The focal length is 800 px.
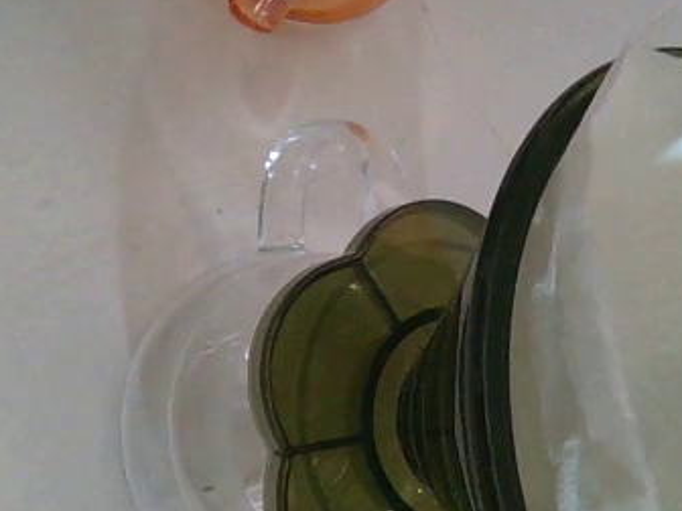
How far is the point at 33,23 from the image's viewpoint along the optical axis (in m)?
0.249

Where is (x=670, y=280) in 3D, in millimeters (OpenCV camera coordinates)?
(54, 4, 127)

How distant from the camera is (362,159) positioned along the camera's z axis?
0.296 meters

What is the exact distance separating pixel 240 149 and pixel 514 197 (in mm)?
187

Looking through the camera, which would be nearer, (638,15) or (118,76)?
(118,76)

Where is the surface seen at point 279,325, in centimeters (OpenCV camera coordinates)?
(-1.2, 1.4, 15.7)

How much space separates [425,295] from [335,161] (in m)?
0.127

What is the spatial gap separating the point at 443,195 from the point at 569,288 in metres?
0.228

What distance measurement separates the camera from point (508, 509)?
0.084 meters

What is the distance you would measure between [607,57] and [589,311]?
326 millimetres

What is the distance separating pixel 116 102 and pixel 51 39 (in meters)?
0.026

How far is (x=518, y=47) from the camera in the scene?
0.350 meters

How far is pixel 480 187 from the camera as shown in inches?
12.65

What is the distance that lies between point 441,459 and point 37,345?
0.450ft

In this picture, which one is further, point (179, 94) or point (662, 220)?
point (179, 94)

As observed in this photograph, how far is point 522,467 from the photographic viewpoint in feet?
0.274

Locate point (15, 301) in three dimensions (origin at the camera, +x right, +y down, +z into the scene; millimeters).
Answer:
(-91, 13, 227)

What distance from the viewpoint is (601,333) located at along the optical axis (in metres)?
0.085

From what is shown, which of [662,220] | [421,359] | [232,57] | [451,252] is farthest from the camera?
[232,57]

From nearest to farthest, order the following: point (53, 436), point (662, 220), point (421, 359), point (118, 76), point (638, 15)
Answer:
point (662, 220) < point (421, 359) < point (53, 436) < point (118, 76) < point (638, 15)

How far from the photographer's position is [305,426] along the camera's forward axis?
0.154 metres

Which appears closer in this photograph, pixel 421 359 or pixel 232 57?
pixel 421 359

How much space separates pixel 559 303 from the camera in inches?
3.37
